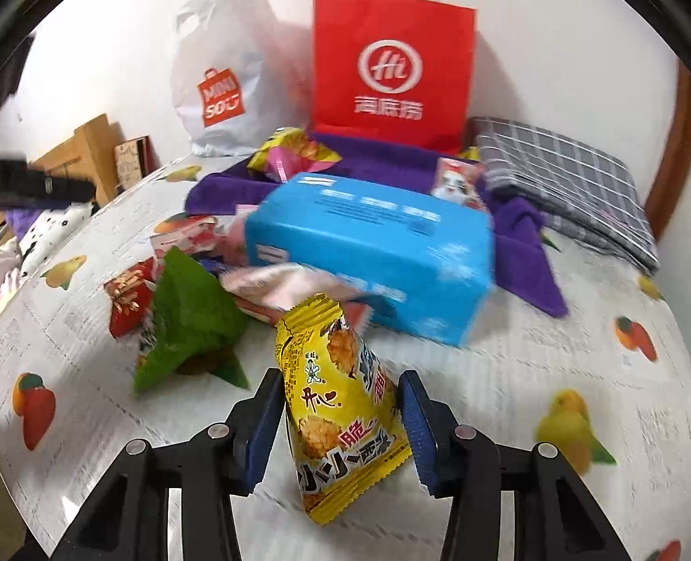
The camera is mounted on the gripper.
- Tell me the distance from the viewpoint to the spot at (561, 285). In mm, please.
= 225
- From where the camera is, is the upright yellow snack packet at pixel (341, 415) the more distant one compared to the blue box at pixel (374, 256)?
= no
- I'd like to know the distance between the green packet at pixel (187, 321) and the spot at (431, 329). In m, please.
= 0.142
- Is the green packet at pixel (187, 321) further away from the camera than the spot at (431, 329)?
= no
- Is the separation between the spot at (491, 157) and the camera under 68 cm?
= yes
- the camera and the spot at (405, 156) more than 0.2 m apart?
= yes
